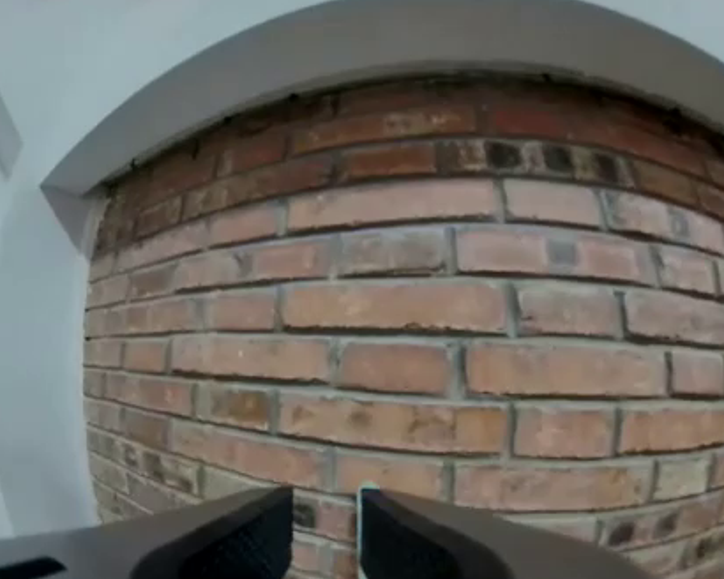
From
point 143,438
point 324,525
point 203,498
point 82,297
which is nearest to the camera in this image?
point 324,525

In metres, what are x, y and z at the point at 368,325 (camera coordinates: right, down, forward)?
(0.006, 0.035, 0.263)

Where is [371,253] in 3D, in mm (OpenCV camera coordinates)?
(10, -38, 283)

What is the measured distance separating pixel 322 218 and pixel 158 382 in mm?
319

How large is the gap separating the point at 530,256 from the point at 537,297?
0.133ft

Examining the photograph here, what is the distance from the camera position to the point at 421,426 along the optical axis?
22.7 cm

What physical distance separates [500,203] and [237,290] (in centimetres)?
30.8

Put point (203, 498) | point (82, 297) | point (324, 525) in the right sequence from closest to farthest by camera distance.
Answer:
point (324, 525)
point (203, 498)
point (82, 297)

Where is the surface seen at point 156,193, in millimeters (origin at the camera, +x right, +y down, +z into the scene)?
(-347, -187, 390)

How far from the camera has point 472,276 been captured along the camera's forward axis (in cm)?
25.8

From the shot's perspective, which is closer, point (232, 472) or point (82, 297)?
point (232, 472)

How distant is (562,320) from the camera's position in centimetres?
23.1

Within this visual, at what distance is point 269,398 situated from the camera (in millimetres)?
261

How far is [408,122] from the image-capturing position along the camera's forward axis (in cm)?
31.8

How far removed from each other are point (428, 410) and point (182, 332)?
31.9 centimetres

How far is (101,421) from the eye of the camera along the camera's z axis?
30.7 centimetres

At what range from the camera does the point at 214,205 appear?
0.347 meters

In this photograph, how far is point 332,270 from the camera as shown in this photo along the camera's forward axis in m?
0.286

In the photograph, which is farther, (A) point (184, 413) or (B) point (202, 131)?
(B) point (202, 131)

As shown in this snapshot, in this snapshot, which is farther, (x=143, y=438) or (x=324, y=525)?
(x=143, y=438)

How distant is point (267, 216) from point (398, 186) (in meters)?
0.158

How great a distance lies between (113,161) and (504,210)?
59.0 cm

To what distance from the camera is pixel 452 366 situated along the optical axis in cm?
23.8
